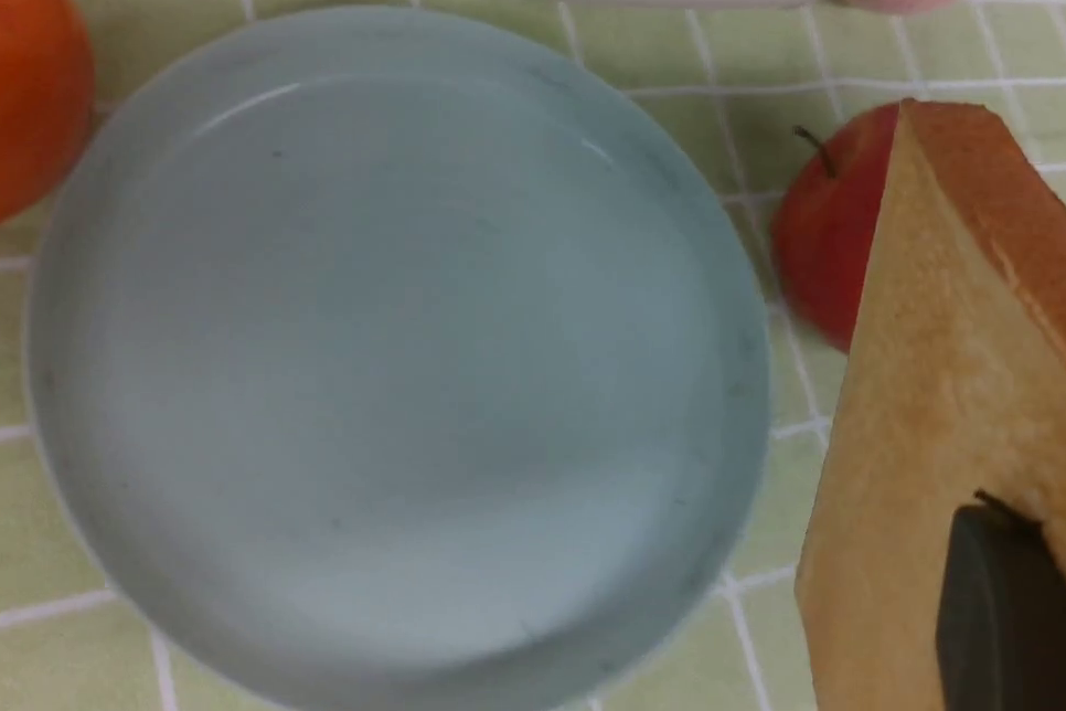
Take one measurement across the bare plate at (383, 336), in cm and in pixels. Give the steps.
Actual span: about 18.8 cm
Edges: (25, 358), (768, 358)
Apparent span = 768 - 25 = 743 px
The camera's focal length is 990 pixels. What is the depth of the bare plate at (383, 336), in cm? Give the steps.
Depth = focal length * actual span / apparent span = 990 * 18.8 / 743 = 25.0 cm
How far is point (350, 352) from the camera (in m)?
0.25
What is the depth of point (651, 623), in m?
0.26
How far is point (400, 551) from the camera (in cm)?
24.2
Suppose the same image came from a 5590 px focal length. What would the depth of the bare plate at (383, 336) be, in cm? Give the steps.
Depth = focal length * actual span / apparent span = 5590 * 18.8 / 743 = 141.4 cm
